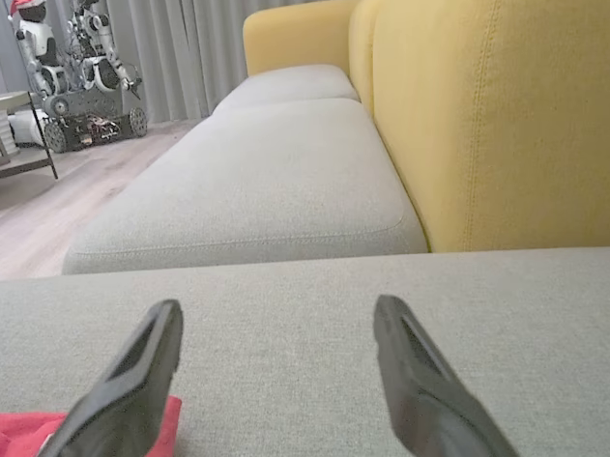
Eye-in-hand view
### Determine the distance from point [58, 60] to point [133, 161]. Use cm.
It's about 141.0 cm.

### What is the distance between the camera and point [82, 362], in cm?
Its depth is about 35.2 cm.

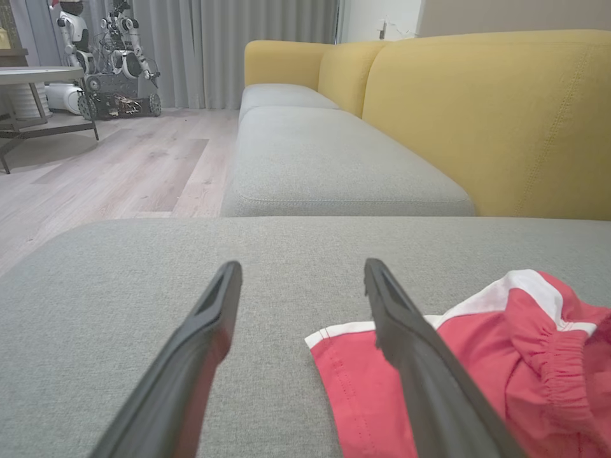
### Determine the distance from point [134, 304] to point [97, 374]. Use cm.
It's about 7.4 cm.

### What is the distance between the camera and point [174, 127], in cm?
Its depth is about 260.8 cm.

